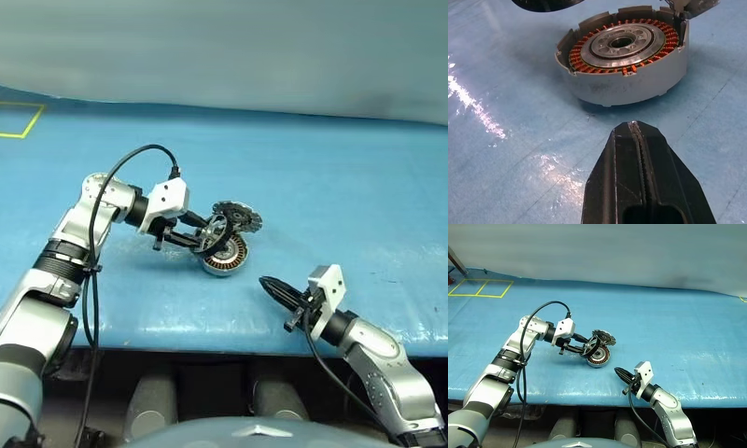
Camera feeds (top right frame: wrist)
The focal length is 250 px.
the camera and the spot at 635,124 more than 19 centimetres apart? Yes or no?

no

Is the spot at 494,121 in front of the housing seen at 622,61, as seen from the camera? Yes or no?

no

